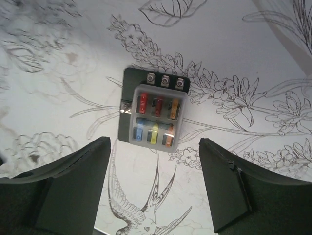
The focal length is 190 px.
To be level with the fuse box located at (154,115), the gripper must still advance 0.04 meters.
